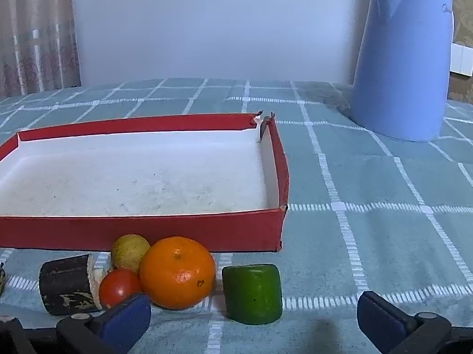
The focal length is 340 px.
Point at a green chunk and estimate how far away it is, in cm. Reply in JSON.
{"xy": [252, 293], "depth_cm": 17.3}
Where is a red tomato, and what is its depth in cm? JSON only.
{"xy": [118, 287], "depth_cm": 18.0}
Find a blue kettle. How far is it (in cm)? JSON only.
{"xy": [402, 60], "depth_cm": 39.2}
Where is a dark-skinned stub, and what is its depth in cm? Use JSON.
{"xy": [67, 291], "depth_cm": 16.8}
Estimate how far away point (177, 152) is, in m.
0.36
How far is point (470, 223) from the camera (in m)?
0.27
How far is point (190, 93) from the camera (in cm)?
58.7
